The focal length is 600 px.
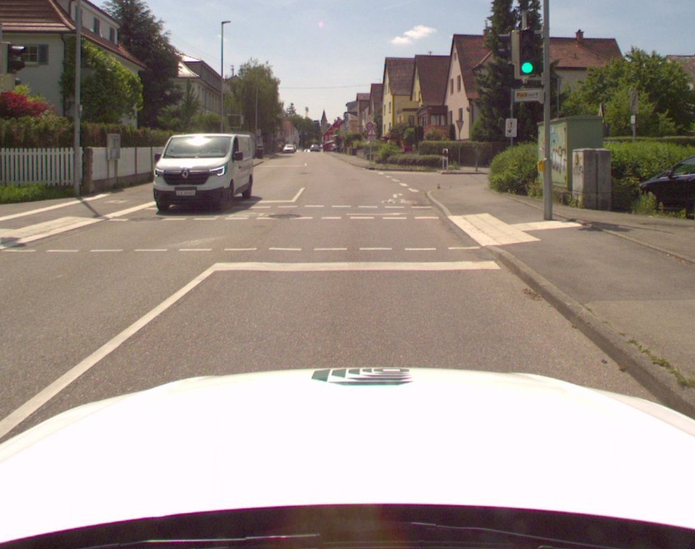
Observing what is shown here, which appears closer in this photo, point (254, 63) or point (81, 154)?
point (81, 154)

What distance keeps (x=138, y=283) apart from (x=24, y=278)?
171cm

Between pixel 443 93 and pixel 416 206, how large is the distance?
50.6 m

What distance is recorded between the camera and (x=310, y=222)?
12894mm

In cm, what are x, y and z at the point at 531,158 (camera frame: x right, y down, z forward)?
(580, -358, 1846)

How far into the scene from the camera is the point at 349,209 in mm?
15118

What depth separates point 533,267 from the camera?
7.25 meters

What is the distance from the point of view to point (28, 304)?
647 centimetres

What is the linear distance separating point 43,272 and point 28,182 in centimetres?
1157

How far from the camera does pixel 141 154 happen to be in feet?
75.9

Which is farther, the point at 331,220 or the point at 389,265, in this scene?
the point at 331,220

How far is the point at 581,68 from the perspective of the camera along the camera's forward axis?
46.1m

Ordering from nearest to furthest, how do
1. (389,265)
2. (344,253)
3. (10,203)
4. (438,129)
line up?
(389,265)
(344,253)
(10,203)
(438,129)

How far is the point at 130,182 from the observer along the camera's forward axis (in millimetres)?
21837

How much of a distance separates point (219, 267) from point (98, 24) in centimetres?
3328

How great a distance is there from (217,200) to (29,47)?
69.5ft

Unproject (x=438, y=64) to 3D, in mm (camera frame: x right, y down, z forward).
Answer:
(10448, -23411, 64759)

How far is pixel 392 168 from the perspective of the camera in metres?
38.7

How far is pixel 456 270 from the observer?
7712mm

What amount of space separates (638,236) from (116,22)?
146 feet

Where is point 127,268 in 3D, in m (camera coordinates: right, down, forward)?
(-2.95, -0.10, 8.25)

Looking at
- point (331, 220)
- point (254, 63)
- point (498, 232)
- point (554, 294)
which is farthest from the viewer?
point (254, 63)

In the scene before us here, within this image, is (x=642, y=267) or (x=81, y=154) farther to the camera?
(x=81, y=154)
